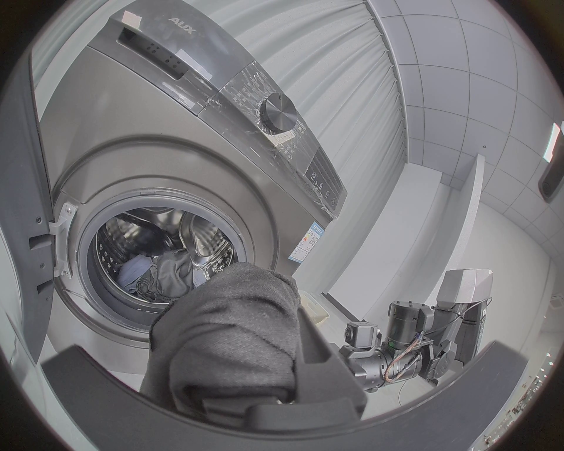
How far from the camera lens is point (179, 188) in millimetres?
184

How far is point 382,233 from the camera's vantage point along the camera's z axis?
2108mm

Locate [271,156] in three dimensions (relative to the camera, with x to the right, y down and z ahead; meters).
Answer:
(-0.016, -0.108, 0.227)

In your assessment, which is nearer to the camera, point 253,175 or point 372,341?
point 372,341

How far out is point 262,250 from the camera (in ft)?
1.052

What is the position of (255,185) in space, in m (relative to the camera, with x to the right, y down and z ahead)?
(-0.042, -0.063, 0.237)

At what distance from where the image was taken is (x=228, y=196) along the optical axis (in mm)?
232

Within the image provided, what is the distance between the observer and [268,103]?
0.173 meters

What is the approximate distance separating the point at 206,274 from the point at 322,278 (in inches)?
64.96

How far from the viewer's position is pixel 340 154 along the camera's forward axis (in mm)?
1109

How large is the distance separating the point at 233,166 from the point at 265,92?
0.395 ft

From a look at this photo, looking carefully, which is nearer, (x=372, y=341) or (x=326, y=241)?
(x=372, y=341)

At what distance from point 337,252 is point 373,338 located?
5.703 feet

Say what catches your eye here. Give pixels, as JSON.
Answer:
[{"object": "bunched garment", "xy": [230, 328]}]

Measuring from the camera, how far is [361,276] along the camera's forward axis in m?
2.061

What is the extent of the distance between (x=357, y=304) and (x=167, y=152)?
2531mm

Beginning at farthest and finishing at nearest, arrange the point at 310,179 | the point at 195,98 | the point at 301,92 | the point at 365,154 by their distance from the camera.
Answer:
the point at 365,154 > the point at 301,92 > the point at 310,179 > the point at 195,98

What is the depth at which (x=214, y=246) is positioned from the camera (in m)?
0.596
